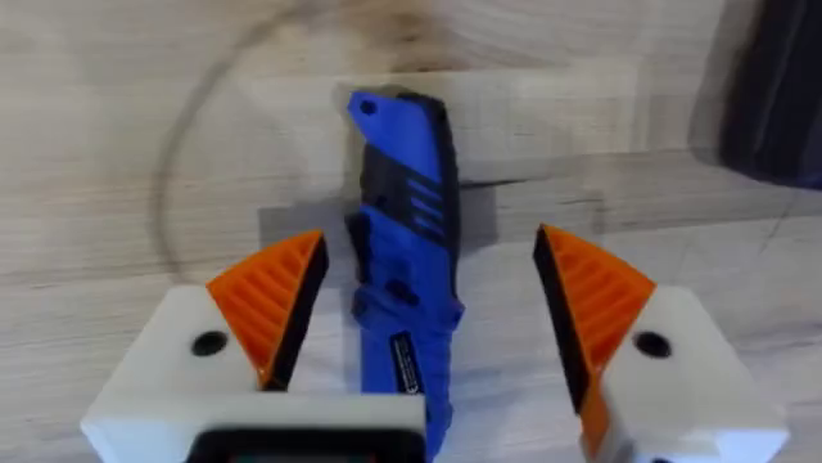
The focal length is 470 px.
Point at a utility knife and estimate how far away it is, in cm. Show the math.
Pixel: (401, 275)
Edge pixels: (357, 278), (456, 274)
Size in pixels = √((456 − 357)² + (278 − 274)²) = 99 px
Physical size ≈ 4.7 cm
Depth = focal length × physical size ÷ size in pixels = 470 × 4.7 ÷ 99 = 22.3 cm
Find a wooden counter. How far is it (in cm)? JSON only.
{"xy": [117, 143], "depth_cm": 21.8}
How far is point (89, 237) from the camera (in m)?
0.226
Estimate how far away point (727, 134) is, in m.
0.260
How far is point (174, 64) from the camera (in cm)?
21.3
